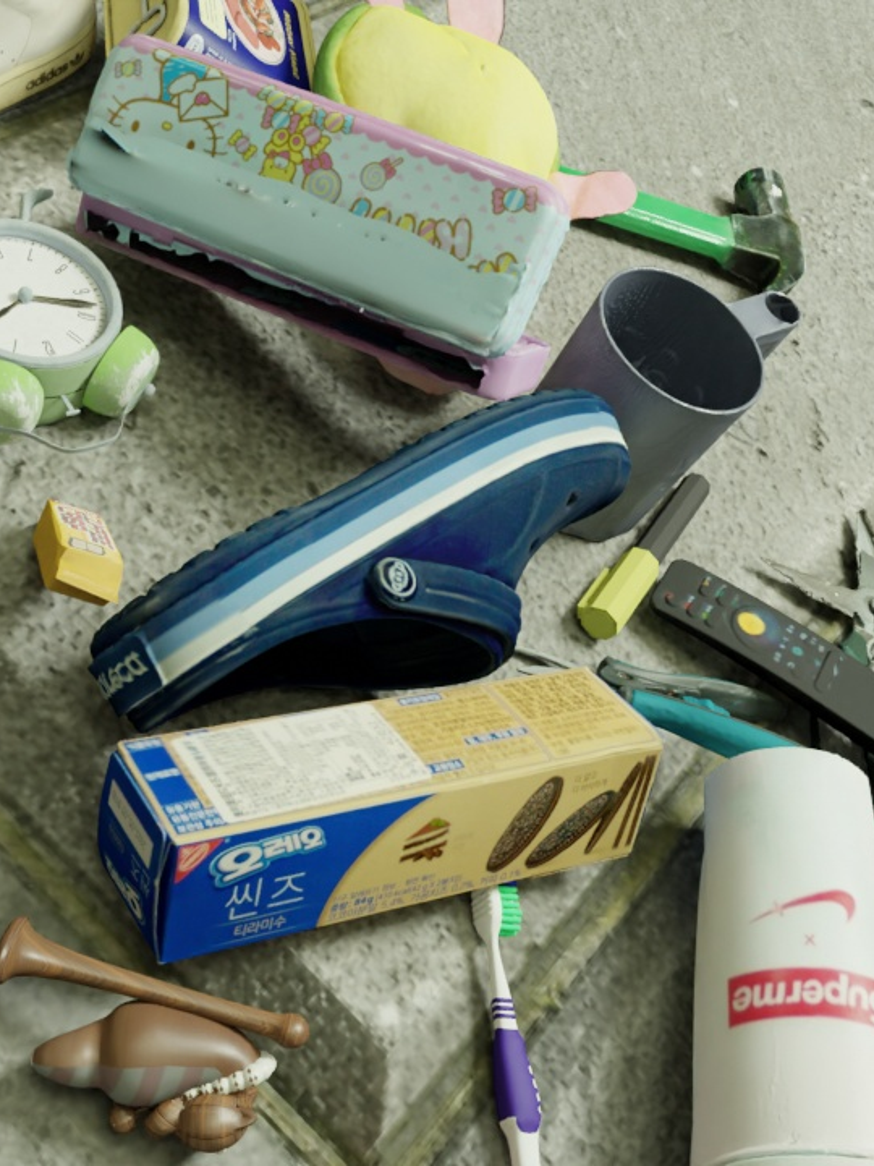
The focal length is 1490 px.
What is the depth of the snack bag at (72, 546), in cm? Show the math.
Edge pixels: (78, 506), (78, 599)
True size across the line of sight ≈ 3.4 cm
Apparent size = 599 - 506 = 93 px
Distance from the camera = focal length · true size / apparent size = 1490 · 3.4 / 93 = 54.5 cm
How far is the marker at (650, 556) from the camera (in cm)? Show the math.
Edge pixels: (704, 476), (585, 635)
True size across the line of sight ≈ 9.4 cm
Apparent size = √((704 - 585)² + (635 - 476)²) = 199 px
Distance from the camera = focal length · true size / apparent size = 1490 · 9.4 / 199 = 70.4 cm
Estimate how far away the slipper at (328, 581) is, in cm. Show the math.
Edge pixels: (115, 715), (628, 451)
True size across the line of sight ≈ 22.6 cm
Apparent size = √((628 - 115)² + (715 - 451)²) = 577 px
Distance from the camera = focal length · true size / apparent size = 1490 · 22.6 / 577 = 58.4 cm
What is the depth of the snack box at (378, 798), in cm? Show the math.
Edge pixels: (100, 862), (660, 748)
True size across the line of sight ≈ 21.0 cm
Apparent size = √((660 - 100)² + (862 - 748)²) = 571 px
Distance from the camera = focal length · true size / apparent size = 1490 · 21.0 / 571 = 54.8 cm
